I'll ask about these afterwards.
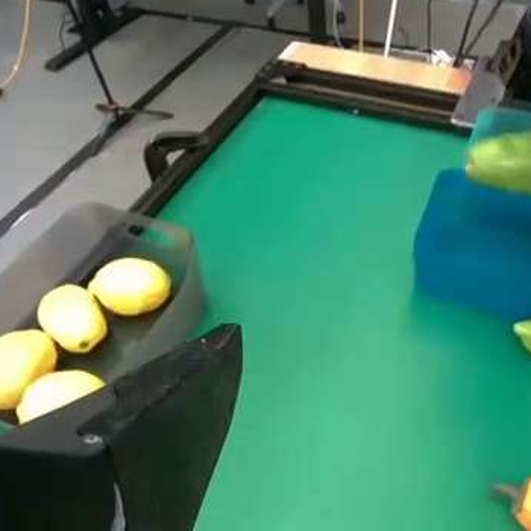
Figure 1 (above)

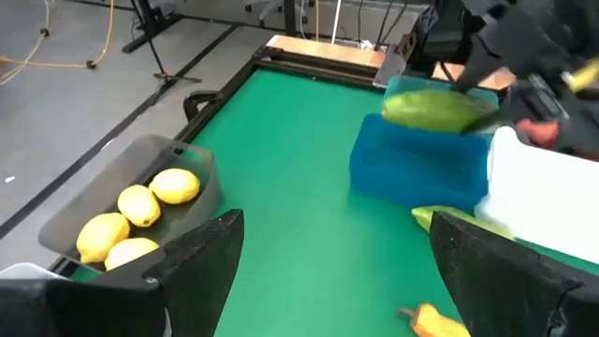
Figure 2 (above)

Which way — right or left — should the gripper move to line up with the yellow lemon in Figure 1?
Left.

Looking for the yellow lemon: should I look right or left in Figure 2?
Left.

